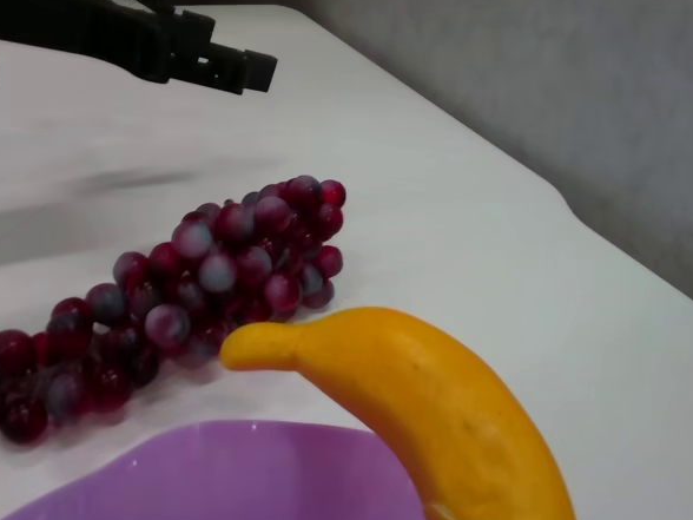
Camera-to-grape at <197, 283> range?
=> 33.7 cm
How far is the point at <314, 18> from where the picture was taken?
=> 81.7 cm
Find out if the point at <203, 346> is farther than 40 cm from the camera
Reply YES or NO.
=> NO
